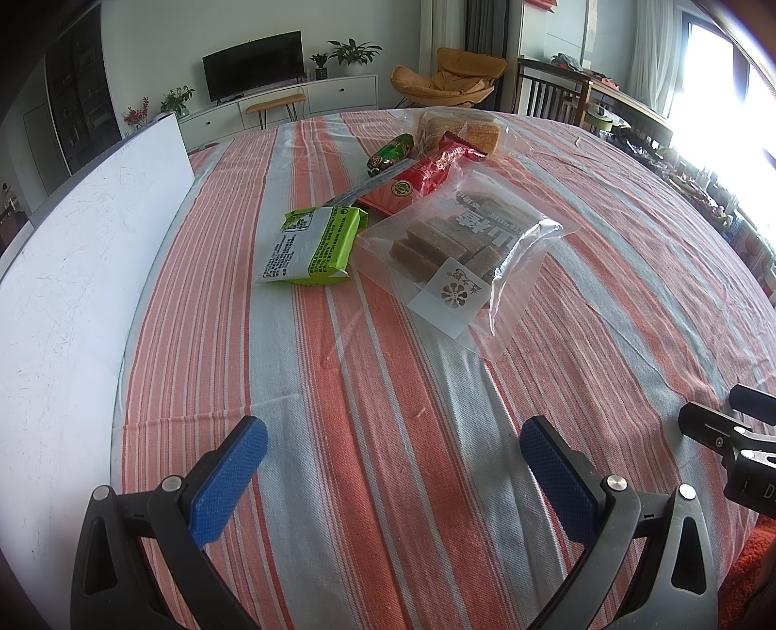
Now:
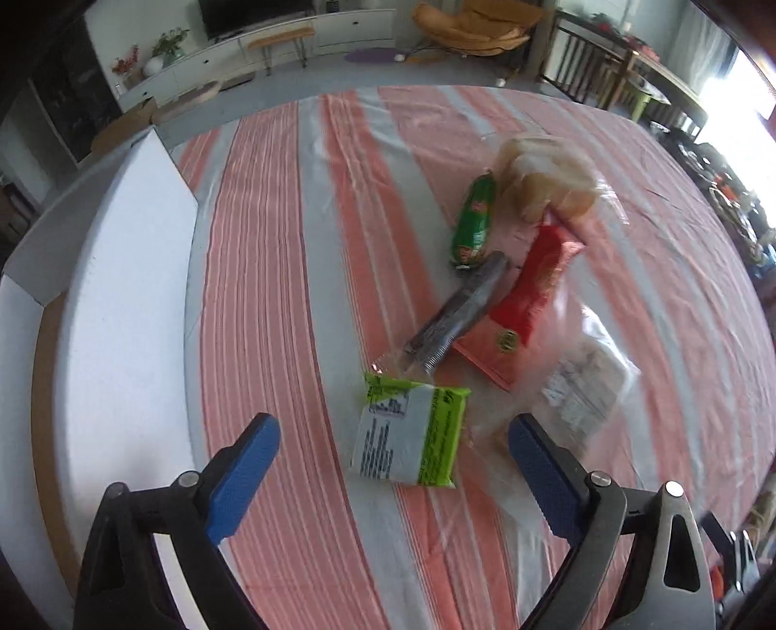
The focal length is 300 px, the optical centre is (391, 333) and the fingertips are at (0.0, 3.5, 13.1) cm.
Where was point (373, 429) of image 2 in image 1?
[281, 242]
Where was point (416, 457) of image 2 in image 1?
[312, 250]
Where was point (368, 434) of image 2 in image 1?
[277, 246]
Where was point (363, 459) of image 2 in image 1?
[268, 264]
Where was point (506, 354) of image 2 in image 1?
[401, 197]
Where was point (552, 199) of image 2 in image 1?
[449, 128]
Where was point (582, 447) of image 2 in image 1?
[491, 247]
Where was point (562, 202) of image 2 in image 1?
[460, 131]
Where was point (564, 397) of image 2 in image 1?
[460, 211]
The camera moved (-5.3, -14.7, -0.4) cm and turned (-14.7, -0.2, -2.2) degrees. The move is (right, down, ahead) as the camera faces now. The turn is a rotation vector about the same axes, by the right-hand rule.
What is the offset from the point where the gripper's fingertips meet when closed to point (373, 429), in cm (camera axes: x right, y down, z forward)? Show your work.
In image 1: (281, 242)
Lens distortion: small
With the camera's turn undone = (281, 242) rotated by (14.7, 0.2, 2.2) degrees = (274, 144)
Shift in y = 144 - 429 = -285 px
Pixels from centre = 144 - 333 = -189 px
Depth = (focal length * move down - pixels from centre * move ahead) / shift = (300 * (-14.7) - (-189) * (-0.4)) / (-285) = (-4410 - 75.6) / (-285) = -4485.6 / (-285) = 15.7 cm
Right of the camera ≈ -1.0 cm
Down from the camera ≈ 5.3 cm
Offset = (right, down, depth) - fingertips = (-1.0, 5.3, 15.7) - (0.0, 3.5, 13.1) = (-1.0, 1.8, 2.6) cm
Between the fingers? no
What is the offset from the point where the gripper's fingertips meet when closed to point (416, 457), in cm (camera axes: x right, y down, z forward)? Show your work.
In image 1: (312, 250)
Lens distortion: small
With the camera's turn undone = (312, 250) rotated by (14.7, 0.2, 2.2) degrees = (309, 155)
Shift in y = 155 - 457 = -302 px
Pixels from centre = 155 - 333 = -178 px
Depth = (focal length * move down - pixels from centre * move ahead) / shift = (300 * (-14.7) - (-178) * (-0.4)) / (-302) = (-4410 - 71.2) / (-302) = -4481.2 / (-302) = 14.8 cm
Right of the camera ≈ 1.3 cm
Down from the camera ≈ 6.5 cm
Offset = (right, down, depth) - fingertips = (1.3, 6.5, 14.8) - (0.0, 3.5, 13.1) = (1.3, 3.0, 1.7) cm
Between the fingers? no
